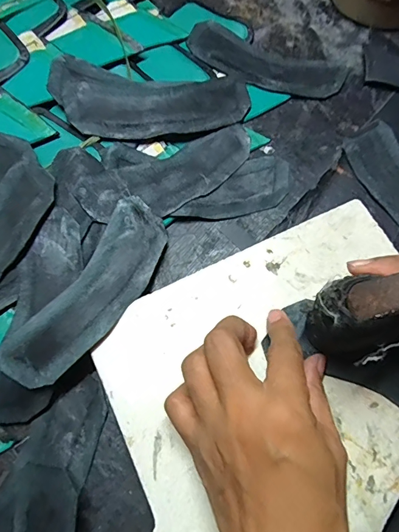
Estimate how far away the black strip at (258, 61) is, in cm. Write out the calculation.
Endpoints: (188, 38), (340, 88)
Physical span ≈ 14.9 cm
Span in the image = √((340 − 188)² + (88 − 38)²) = 160 px
Focal length ≈ 400 px
Distance from the camera = focal length × physical span ÷ span in the image = 400 × 14.9 ÷ 160 = 37.2 cm
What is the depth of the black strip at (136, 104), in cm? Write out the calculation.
Endpoints: (47, 88), (245, 117)
Physical span ≈ 16.7 cm
Span in the image = √((245 − 47)² + (117 − 88)²) = 200 px
Distance from the camera = focal length × physical span ÷ span in the image = 400 × 16.7 ÷ 200 = 33.4 cm
